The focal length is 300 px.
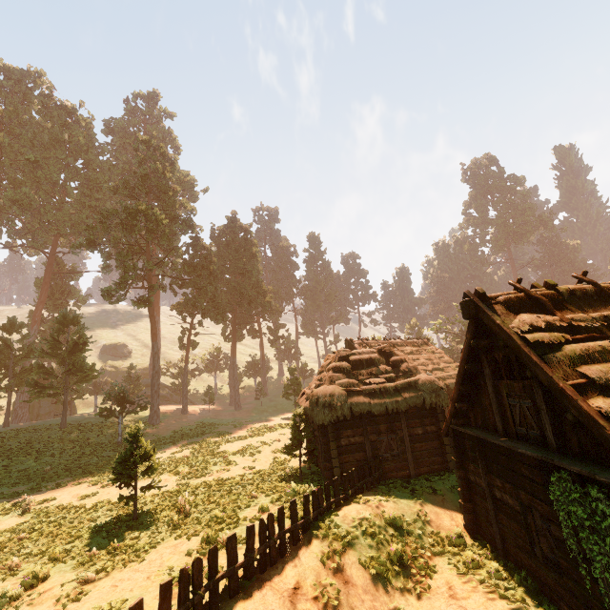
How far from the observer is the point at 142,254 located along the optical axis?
123 ft

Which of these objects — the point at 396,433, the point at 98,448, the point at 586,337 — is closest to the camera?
the point at 586,337

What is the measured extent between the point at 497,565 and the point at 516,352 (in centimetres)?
639

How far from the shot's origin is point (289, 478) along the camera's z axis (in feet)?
48.8

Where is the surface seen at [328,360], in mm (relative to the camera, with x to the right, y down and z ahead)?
(1428, 3411, 18656)

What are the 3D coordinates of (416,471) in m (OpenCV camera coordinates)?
(5.42, 8.04, 14.75)

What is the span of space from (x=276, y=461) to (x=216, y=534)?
9818 mm

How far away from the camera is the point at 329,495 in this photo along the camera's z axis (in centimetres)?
1086

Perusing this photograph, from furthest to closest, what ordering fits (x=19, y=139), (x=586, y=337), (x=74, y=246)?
1. (x=19, y=139)
2. (x=74, y=246)
3. (x=586, y=337)

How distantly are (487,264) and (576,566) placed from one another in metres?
77.6

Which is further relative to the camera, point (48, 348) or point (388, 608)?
point (48, 348)

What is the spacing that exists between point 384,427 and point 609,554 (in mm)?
9576

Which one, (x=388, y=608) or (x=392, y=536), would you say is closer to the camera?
(x=388, y=608)

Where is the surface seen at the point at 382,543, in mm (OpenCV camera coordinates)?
(2427, 7461, 9531)

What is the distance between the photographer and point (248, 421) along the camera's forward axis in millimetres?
36875

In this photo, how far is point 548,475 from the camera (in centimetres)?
714

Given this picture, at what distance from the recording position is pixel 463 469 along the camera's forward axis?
11398mm

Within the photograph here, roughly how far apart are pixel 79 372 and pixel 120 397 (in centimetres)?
546

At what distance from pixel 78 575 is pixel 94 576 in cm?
79

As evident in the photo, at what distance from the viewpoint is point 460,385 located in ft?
34.6

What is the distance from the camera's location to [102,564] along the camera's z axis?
30.0 feet

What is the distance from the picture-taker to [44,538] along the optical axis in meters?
11.4

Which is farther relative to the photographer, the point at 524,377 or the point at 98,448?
the point at 98,448
